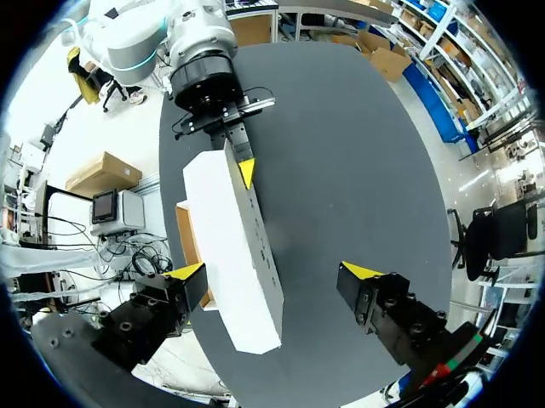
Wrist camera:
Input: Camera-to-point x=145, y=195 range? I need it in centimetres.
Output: About 102.0 centimetres.
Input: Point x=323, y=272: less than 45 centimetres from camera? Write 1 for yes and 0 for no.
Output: 1
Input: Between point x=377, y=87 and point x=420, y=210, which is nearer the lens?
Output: Point x=420, y=210.
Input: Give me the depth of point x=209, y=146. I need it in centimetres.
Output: About 34.9 centimetres.
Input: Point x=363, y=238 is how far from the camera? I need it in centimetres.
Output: About 32.1 centimetres.
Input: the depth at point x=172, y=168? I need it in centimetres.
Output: About 33.9 centimetres.
